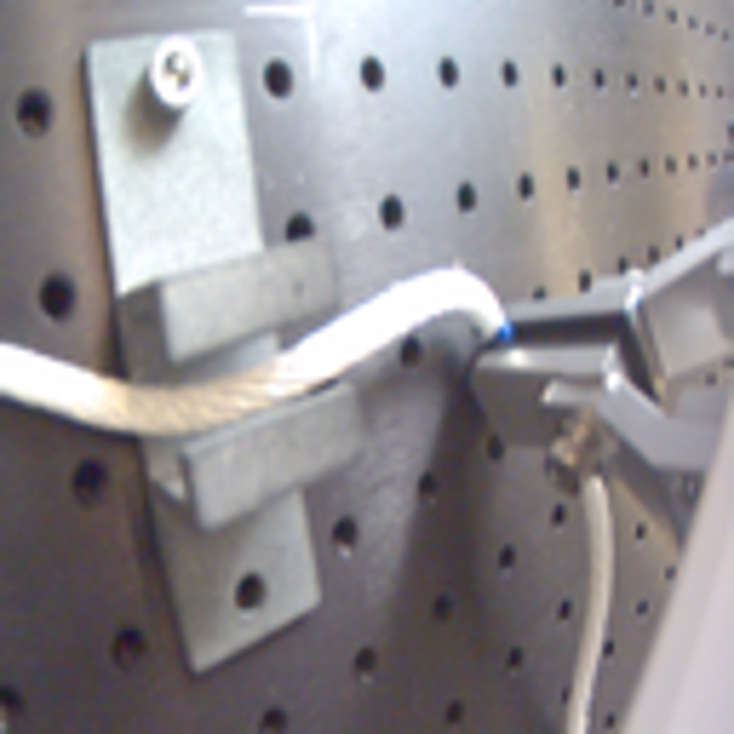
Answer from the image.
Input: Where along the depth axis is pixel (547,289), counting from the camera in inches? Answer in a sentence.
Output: The z-distance from the camera to pixel (547,289) is 6.7 inches.
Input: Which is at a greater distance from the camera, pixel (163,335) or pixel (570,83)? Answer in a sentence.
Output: Of pixel (163,335) and pixel (570,83), the more remote from the camera is pixel (570,83).
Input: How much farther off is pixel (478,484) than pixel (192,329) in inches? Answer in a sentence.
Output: The extra depth of pixel (478,484) over pixel (192,329) is 2.9 inches.
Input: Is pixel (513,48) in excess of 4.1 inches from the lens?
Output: yes
